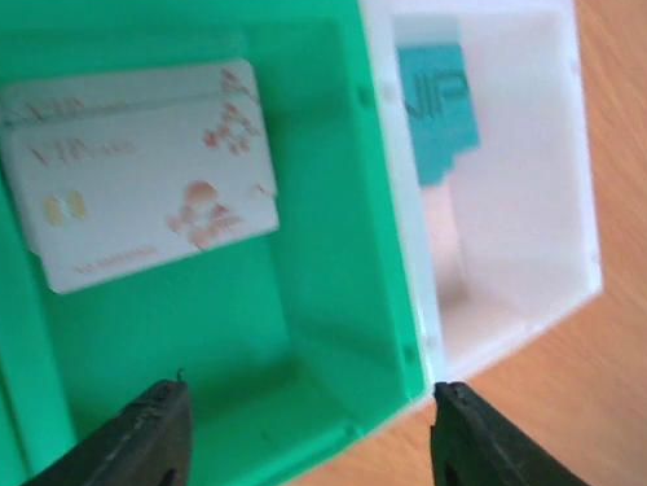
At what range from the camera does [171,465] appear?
8.5 centimetres

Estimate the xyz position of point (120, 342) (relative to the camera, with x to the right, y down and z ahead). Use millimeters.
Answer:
(-80, 39, 198)

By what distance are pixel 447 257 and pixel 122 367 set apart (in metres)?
0.184

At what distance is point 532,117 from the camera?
0.242m

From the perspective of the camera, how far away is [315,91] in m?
0.173

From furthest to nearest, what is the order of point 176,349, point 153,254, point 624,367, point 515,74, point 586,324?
point 624,367
point 586,324
point 515,74
point 176,349
point 153,254

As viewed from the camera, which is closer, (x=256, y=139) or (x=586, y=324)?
(x=256, y=139)

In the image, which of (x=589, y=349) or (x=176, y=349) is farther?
(x=589, y=349)

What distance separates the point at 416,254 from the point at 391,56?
67 millimetres

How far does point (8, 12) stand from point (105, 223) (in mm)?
76

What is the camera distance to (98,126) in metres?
0.164

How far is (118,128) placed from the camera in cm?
16.7

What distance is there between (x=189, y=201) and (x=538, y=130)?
0.166 m

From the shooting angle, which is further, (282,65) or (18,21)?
(282,65)

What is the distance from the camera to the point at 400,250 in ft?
0.567

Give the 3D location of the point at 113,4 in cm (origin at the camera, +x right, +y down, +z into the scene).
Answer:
(-5.1, -5.7, 11.8)

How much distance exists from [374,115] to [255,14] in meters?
0.049

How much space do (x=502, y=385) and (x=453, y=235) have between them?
0.113 meters

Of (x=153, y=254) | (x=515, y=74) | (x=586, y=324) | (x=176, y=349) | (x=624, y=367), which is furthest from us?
(x=624, y=367)

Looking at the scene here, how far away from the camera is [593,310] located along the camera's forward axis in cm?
39.2

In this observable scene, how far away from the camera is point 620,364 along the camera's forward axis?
41.8cm

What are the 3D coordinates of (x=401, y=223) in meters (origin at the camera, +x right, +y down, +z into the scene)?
(0.026, -0.007, 0.171)

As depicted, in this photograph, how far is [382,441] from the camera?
281 mm
